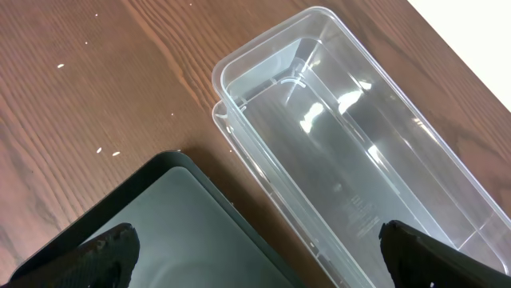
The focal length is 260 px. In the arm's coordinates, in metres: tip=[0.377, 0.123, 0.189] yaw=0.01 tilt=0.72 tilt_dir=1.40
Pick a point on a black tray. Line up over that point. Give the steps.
Black tray: at (160, 224)
Going straight down, the gripper lands at: (227, 218)
Offset right in the image: about -0.070 m
Offset up in the image: about -0.006 m
Image right, in the arm's axes = (cos(yaw), sin(yaw)) = (cos(0.01), sin(0.01)) = (1.000, 0.010)
Image up, in the arm's axes = (-sin(yaw), cos(yaw)) = (-0.010, 1.000)
Move = offset right * image right + offset up * image up = -0.070 * (1.000, 0.010) + (-0.006) * (-0.010, 1.000) = (-0.070, -0.007) m
New position = tip + move = (0.377, 0.123) + (-0.070, -0.007) = (0.307, 0.116) m
Distance to move = sqrt((-0.070)^2 + (-0.007)^2) = 0.070 m
Lined up to begin with (within 0.02 m)? 0.070 >= 0.02, so no
